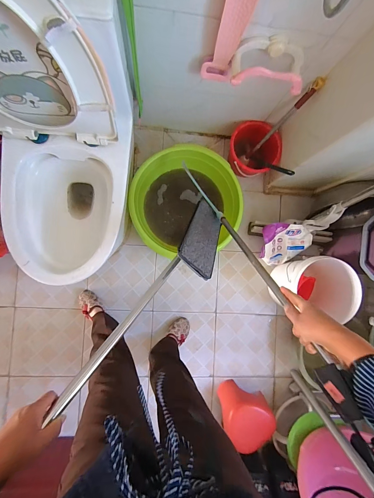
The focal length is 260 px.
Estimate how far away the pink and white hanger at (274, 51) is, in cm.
74.5
